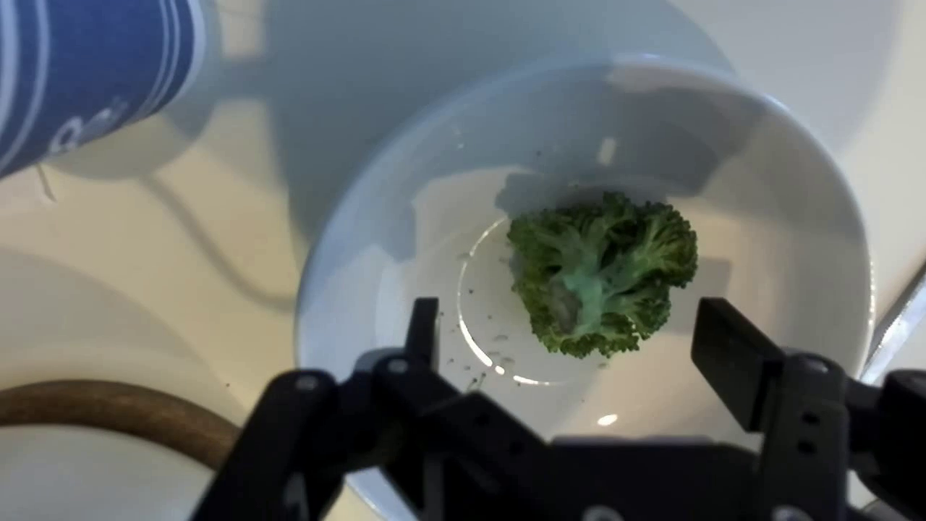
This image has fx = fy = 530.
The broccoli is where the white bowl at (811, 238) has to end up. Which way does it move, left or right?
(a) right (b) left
(b) left
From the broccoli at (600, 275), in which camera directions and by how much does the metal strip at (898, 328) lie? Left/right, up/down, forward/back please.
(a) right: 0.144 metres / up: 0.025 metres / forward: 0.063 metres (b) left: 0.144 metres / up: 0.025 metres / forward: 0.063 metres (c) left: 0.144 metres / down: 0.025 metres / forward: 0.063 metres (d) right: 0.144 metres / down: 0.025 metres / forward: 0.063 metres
(d) right: 0.144 metres / down: 0.025 metres / forward: 0.063 metres
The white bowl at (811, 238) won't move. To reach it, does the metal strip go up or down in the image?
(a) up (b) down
(a) up
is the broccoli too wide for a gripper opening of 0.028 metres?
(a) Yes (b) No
(a) Yes
